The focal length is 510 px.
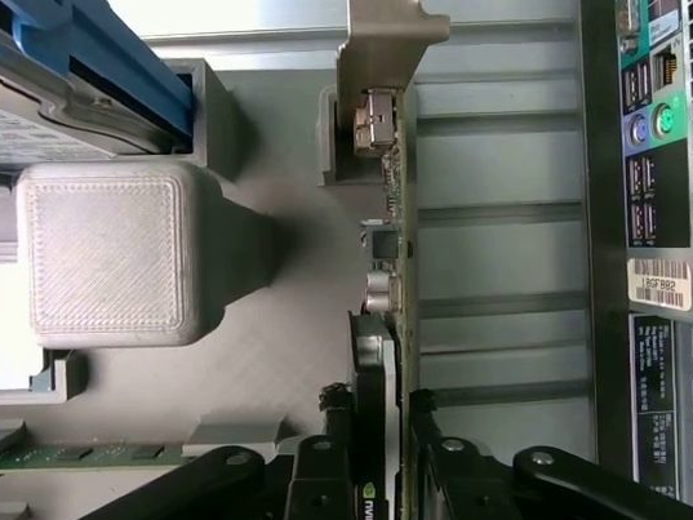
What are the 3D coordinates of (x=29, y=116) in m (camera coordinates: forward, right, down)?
(0.122, -0.077, -0.035)

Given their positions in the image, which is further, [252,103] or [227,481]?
[252,103]

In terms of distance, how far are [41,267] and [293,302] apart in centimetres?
14.4

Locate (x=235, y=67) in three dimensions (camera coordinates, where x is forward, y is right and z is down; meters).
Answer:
(0.220, -0.048, -0.084)

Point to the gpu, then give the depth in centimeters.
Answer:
(398,249), 14.7 centimeters

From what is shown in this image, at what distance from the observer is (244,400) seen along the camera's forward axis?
0.219m

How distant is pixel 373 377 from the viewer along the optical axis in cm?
13.6

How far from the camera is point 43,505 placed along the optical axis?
0.218 meters

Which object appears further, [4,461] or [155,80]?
[4,461]

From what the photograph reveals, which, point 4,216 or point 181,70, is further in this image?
point 4,216

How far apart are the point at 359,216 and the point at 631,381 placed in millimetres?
133

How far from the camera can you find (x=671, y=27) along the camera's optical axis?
171 millimetres

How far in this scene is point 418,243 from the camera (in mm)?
221

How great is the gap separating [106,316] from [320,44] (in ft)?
0.580

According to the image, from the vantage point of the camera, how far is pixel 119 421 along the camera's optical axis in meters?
0.218

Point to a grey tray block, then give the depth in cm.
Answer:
(106, 254), 7.6 cm

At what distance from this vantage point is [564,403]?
8.76 inches

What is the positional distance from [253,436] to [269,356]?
0.109 feet

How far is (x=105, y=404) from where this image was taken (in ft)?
0.712
